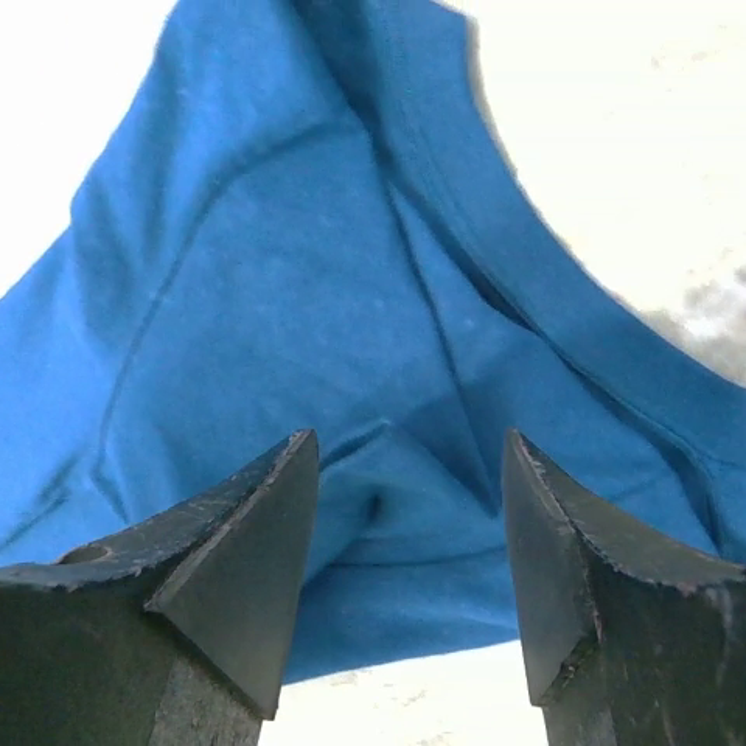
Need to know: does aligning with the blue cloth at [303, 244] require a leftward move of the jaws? yes
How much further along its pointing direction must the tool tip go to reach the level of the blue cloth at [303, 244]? 8.9 centimeters
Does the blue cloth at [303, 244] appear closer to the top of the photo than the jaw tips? yes
